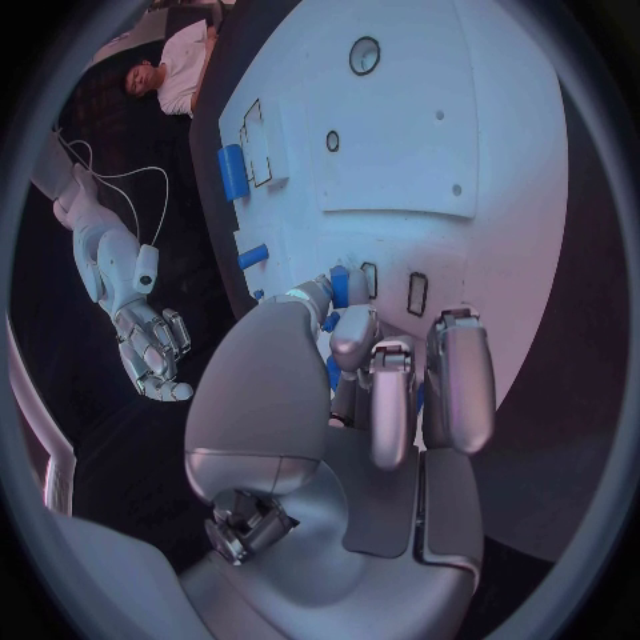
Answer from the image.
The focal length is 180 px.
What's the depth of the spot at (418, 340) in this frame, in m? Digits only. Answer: 0.123
